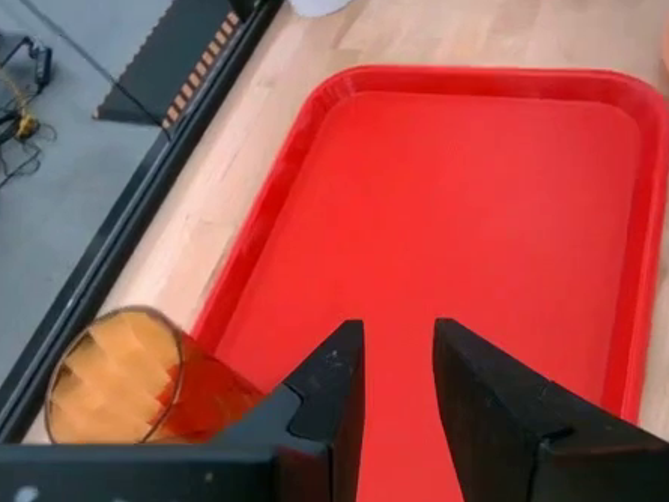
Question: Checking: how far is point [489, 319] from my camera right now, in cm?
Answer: Point [489, 319] sits about 38 centimetres away.

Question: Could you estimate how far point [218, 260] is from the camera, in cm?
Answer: About 50 centimetres.

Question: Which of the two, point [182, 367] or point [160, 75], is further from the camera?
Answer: Point [160, 75] is more distant.

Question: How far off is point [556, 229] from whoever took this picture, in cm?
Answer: Point [556, 229] sits about 40 centimetres away.

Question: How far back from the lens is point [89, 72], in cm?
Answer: About 259 centimetres.

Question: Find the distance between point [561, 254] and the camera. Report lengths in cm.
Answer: The camera is 39 centimetres from point [561, 254].

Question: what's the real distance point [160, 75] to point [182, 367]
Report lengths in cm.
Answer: About 226 centimetres.

